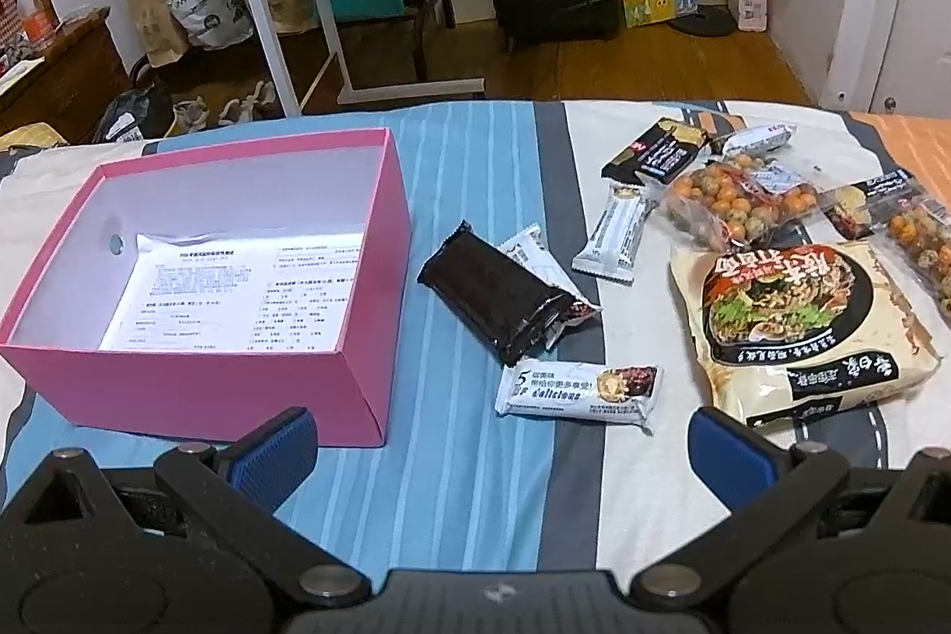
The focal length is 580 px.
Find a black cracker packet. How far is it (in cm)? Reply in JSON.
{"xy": [499, 299], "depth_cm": 40.2}
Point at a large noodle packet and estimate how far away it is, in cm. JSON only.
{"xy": [806, 331], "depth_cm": 32.4}
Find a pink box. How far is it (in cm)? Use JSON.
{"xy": [318, 183], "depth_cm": 45.0}
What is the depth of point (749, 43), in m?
1.538
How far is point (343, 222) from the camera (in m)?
0.478
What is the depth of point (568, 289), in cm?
40.4
